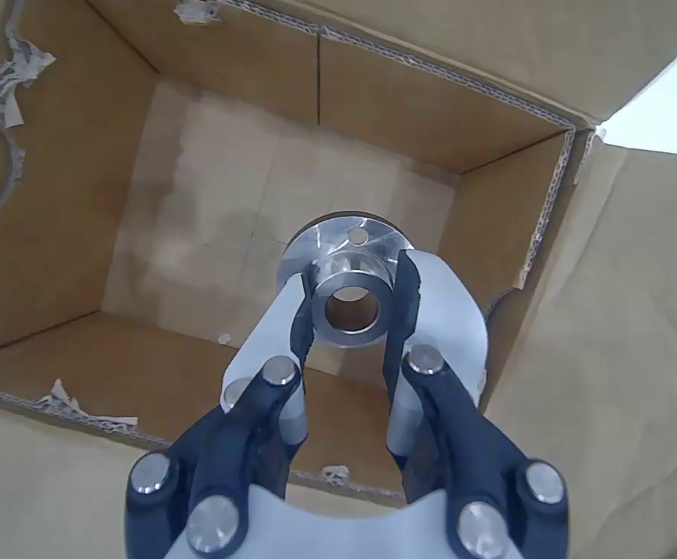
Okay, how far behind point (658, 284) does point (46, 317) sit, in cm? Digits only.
9.3
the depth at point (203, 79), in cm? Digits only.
28.7
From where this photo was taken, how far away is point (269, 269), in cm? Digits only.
34.2
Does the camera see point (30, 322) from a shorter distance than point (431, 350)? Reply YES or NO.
NO.
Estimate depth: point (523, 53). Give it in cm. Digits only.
15.1
